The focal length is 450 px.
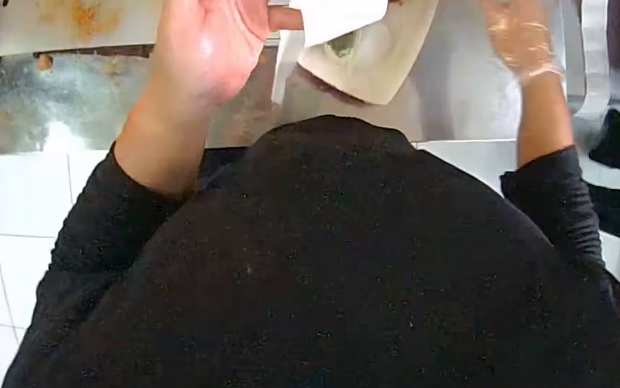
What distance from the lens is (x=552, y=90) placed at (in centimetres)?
37.8

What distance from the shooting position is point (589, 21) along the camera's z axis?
0.65m

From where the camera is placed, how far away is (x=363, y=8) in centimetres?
26.0

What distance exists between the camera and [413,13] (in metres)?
0.52

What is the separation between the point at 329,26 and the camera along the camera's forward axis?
0.864ft

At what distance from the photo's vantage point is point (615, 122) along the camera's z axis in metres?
1.44

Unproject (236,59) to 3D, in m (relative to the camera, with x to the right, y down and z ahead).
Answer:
(-0.047, -0.084, 0.270)

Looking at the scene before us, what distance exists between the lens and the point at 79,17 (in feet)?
1.73

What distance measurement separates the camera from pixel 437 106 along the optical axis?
0.77 metres

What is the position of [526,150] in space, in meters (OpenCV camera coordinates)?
(0.218, -0.041, 0.409)

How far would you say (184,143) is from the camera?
0.913 ft
